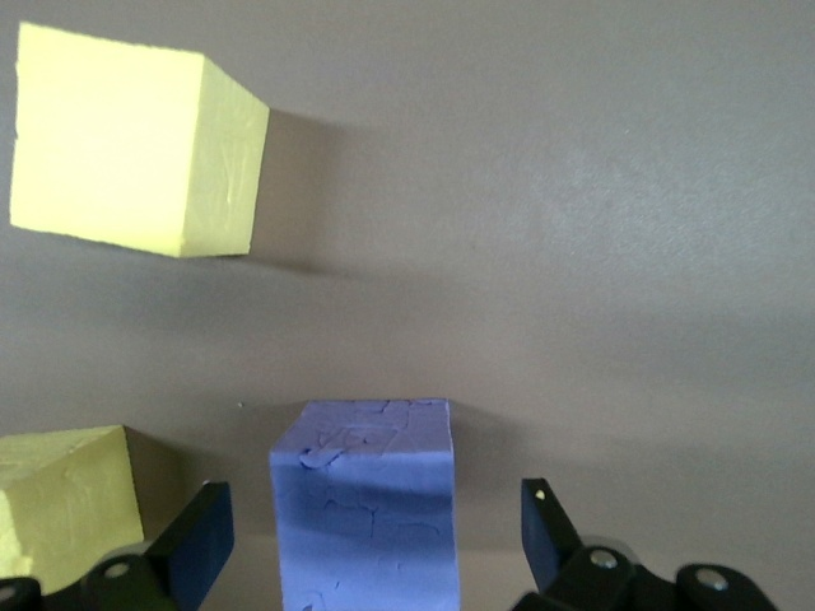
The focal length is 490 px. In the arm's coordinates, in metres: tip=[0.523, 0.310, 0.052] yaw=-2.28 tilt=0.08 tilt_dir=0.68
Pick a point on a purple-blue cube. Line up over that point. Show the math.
Purple-blue cube: pixel (366, 497)
Where the gripper would land: (378, 486)
Offset right in the picture ≈ -0.004 m
Offset up in the picture ≈ -0.001 m
Picture right, in the arm's axes = (cos(yaw), sin(yaw)) = (cos(-2.28), sin(-2.28)) = (-0.651, -0.759)
Picture up, in the arm's axes = (-sin(yaw), cos(yaw)) = (0.759, -0.651)
Move = offset right × picture right + offset up × picture up = -0.004 × (-0.651, -0.759) + (-0.001) × (0.759, -0.651) = (0.002, 0.004) m
New position = tip + move = (0.523, 0.310) + (0.002, 0.004) = (0.525, 0.314) m
Length of the move = √(0.002² + 0.004²) = 0.004 m
Lined up already (within 0.02 m)? 0.004 < 0.02, so yes
